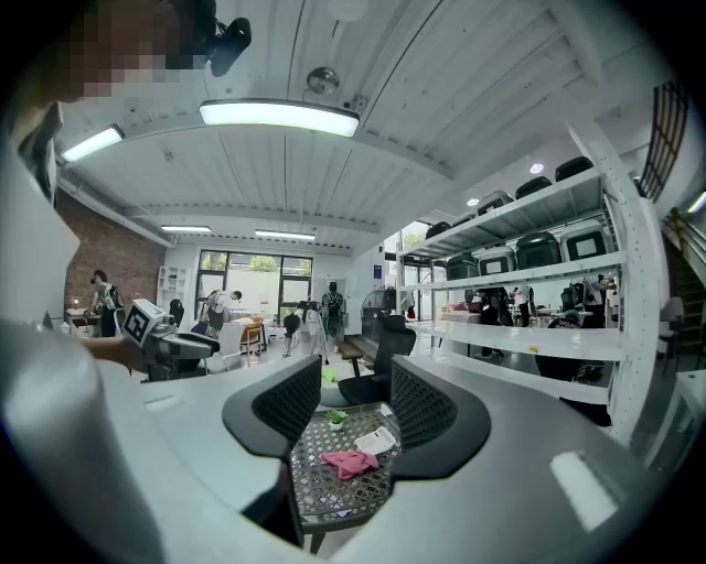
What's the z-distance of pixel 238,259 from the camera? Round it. 444 cm
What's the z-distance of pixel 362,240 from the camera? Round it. 443 cm
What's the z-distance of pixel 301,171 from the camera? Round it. 188 cm
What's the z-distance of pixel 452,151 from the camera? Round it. 145 cm
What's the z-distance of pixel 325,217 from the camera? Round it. 308 cm
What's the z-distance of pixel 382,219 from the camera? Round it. 323 cm
